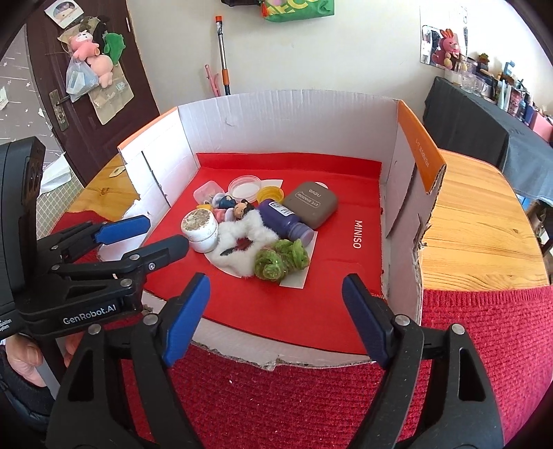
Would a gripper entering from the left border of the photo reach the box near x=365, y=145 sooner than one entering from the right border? No.
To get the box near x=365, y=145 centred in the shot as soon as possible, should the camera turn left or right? Right.
